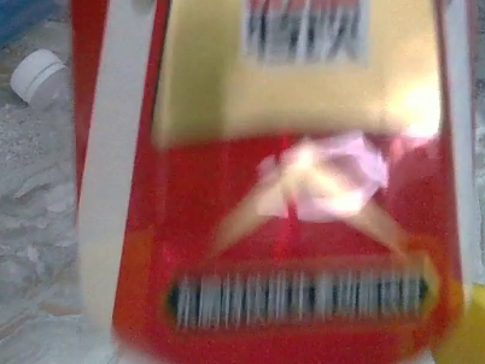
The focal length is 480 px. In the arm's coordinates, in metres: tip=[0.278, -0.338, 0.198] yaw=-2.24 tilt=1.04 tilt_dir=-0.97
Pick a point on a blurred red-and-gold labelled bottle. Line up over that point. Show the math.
Blurred red-and-gold labelled bottle: at (269, 84)
Where the gripper would land: (185, 311)
Error right in the picture ≈ -0.012 m (as if seen from straight overhead; perspective puts the point's pixel right of the landing spot)
Error up in the picture ≈ 0.020 m
Picture right, in the arm's axes = (cos(yaw), sin(yaw)) = (cos(-2.24), sin(-2.24)) = (-0.620, -0.784)
Picture up, in the arm's axes = (-sin(yaw), cos(yaw)) = (0.784, -0.620)
Move = error right × picture right + error up × picture up = -0.012 × (-0.620, -0.784) + 0.020 × (0.784, -0.620) = (0.023, -0.003) m
New position = tip + move = (0.278, -0.338) + (0.023, -0.003) = (0.301, -0.341) m
Length of the move = √(0.023² + (-0.003)²) = 0.023 m
Lined up before the move (within 0.02 m)? 0.023 ≥ 0.02, so no
